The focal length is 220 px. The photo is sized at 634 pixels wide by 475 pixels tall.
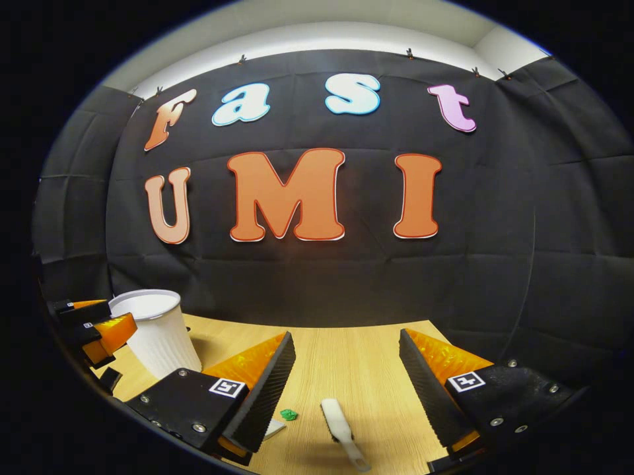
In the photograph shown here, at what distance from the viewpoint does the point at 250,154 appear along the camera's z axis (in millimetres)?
522

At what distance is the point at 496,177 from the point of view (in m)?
0.506

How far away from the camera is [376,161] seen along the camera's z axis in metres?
0.530

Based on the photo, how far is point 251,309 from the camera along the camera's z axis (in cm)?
60.3

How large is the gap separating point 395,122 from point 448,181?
0.260m

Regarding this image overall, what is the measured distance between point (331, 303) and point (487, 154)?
0.790 m

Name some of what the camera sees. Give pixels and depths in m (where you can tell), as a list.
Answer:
- green scrap (289,414)
- small white broom (341,432)
- white ribbed garbage bin (156,333)
- desktop (345,369): 0.409 m

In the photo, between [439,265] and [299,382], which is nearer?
[299,382]

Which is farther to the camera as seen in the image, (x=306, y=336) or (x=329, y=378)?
(x=306, y=336)

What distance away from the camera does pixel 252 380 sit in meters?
0.078

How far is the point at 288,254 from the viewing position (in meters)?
0.563

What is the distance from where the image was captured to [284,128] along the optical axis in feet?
1.702

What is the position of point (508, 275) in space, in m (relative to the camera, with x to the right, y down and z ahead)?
(0.648, 0.144, 0.487)

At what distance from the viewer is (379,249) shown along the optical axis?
0.561 meters

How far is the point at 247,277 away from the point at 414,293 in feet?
1.649

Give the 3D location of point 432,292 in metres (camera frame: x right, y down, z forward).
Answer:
(0.363, 0.199, 0.579)

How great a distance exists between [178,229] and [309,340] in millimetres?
539
